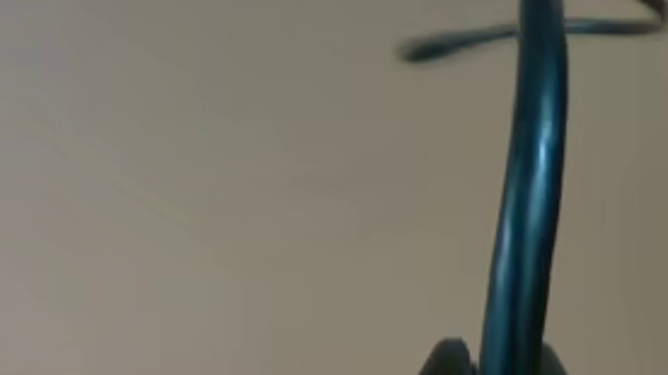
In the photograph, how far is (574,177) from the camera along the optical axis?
1.902 ft

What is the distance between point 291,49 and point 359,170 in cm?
10.8

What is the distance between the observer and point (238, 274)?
0.671 m

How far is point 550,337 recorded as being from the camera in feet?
2.229

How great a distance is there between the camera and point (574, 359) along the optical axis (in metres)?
0.692

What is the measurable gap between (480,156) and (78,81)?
0.285m

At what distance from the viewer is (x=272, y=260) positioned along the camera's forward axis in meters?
0.657

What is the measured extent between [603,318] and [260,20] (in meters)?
0.380

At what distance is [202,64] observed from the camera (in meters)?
0.560

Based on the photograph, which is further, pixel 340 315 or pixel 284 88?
pixel 340 315

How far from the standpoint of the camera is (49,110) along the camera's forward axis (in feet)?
1.961

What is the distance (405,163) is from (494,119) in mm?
76

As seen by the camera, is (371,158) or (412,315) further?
(412,315)

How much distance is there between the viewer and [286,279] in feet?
2.191

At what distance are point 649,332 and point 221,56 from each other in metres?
0.426

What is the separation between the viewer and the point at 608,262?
0.624 meters

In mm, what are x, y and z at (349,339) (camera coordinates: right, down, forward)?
(17, 129, 702)

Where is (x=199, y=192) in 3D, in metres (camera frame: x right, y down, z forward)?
(-0.096, 0.002, 0.625)

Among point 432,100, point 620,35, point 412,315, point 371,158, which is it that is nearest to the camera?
point 620,35

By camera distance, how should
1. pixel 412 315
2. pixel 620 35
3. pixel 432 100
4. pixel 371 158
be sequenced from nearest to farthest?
pixel 620 35 → pixel 432 100 → pixel 371 158 → pixel 412 315

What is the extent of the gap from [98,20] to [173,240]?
186mm

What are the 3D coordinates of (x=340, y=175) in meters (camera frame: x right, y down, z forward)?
(0.007, -0.010, 0.602)

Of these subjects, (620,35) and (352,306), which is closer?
(620,35)
